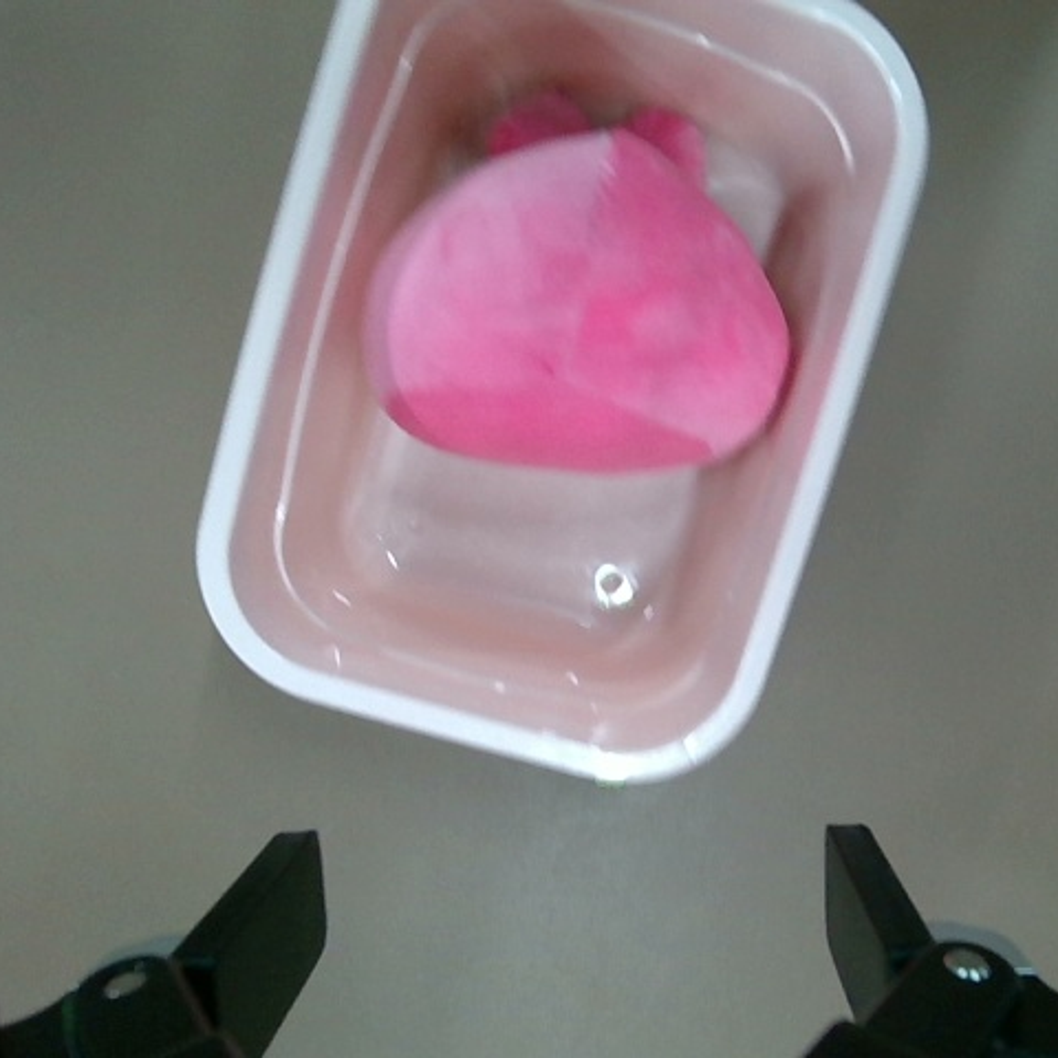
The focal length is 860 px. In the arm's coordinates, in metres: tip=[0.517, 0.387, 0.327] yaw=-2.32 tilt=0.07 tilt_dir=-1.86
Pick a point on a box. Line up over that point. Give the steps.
Box: pixel (569, 622)
Where the gripper would land: (570, 594)
Offset right in the picture ~ 0.000 m
Offset up in the picture ~ -0.015 m
Picture right, in the arm's axes = (cos(yaw), sin(yaw)) = (cos(-2.32), sin(-2.32)) = (-0.681, -0.732)
Picture up, in the arm's axes = (-sin(yaw), cos(yaw)) = (0.732, -0.681)
Move = offset right * picture right + offset up * picture up = 0.000 * (-0.681, -0.732) + (-0.015) * (0.732, -0.681) = (-0.011, 0.010) m
Goal = tip + move = (0.517, 0.387) + (-0.011, 0.010) = (0.506, 0.397) m
Distance to move = sqrt((-0.011)**2 + 0.010**2) = 0.015 m
Lined up before the move (within 0.02 m)? 0.015 < 0.02, so yes
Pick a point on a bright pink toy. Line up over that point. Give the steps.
Bright pink toy: pixel (574, 314)
Where the gripper would land: (570, 594)
Offset right in the picture ~ 0.005 m
Offset up in the picture ~ 0.131 m
Picture right, in the arm's axes = (cos(yaw), sin(yaw)) = (cos(-2.32), sin(-2.32)) = (-0.681, -0.732)
Picture up, in the arm's axes = (-sin(yaw), cos(yaw)) = (0.732, -0.681)
Move = offset right * picture right + offset up * picture up = 0.005 * (-0.681, -0.732) + 0.131 * (0.732, -0.681) = (0.092, -0.093) m
Goal = tip + move = (0.517, 0.387) + (0.092, -0.093) = (0.609, 0.294) m
Distance to move = sqrt(0.092**2 + (-0.093)**2) = 0.131 m
Lined up before the move (within 0.02 m)? 0.131 >= 0.02, so no
